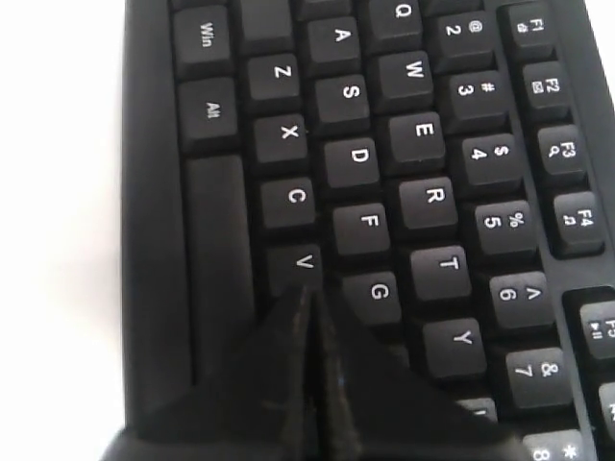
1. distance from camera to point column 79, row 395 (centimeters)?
13.8 cm
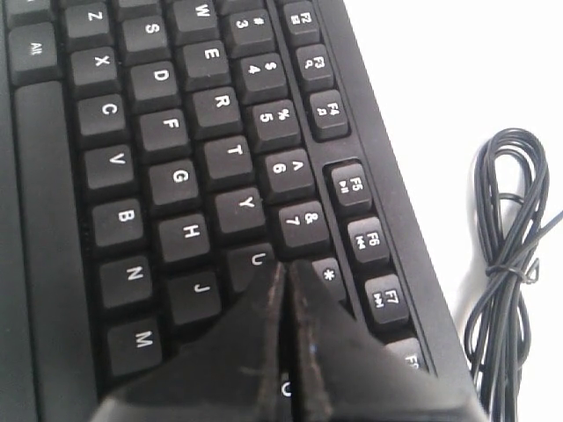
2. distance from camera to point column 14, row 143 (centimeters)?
14.8 cm
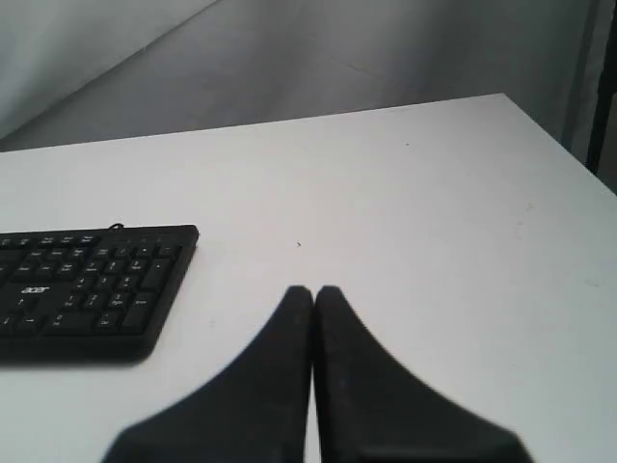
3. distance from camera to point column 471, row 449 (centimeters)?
5.0 cm
